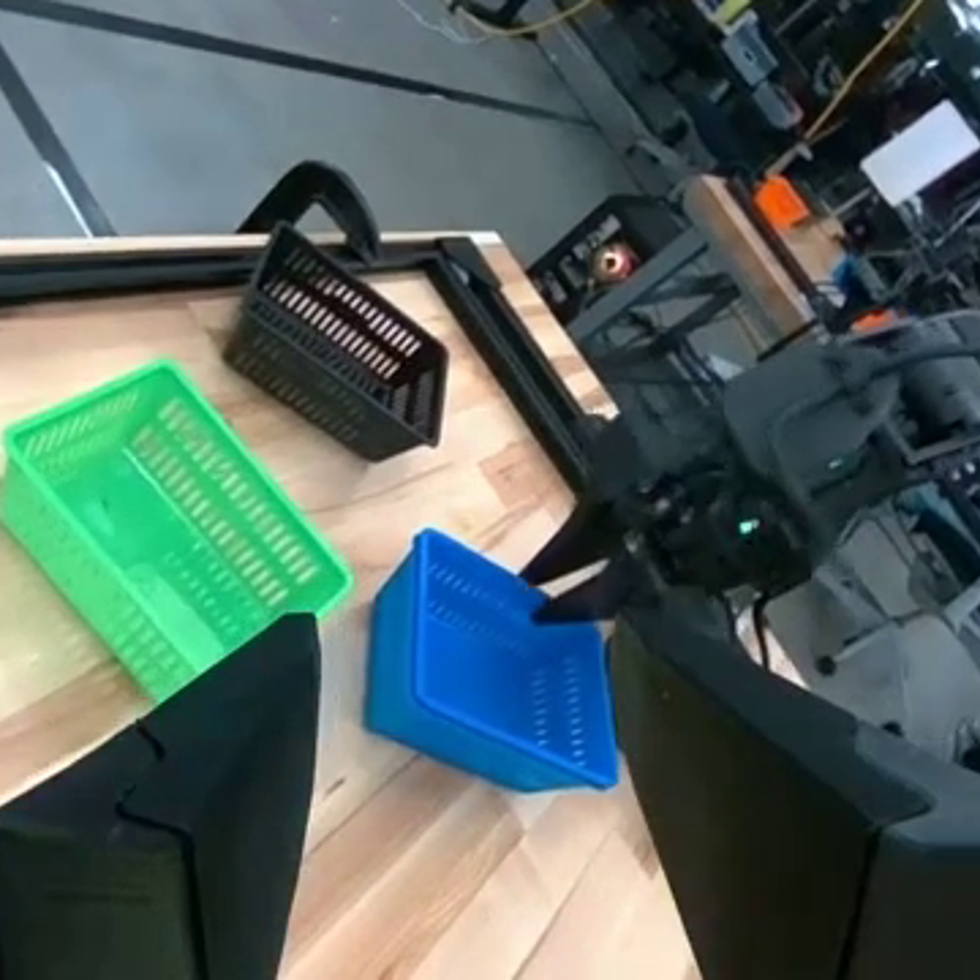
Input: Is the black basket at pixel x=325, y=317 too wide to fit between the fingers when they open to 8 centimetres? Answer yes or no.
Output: yes
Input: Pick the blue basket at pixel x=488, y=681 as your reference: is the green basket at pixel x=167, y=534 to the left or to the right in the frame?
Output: left
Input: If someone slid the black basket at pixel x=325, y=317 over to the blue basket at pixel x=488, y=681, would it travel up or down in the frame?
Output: down
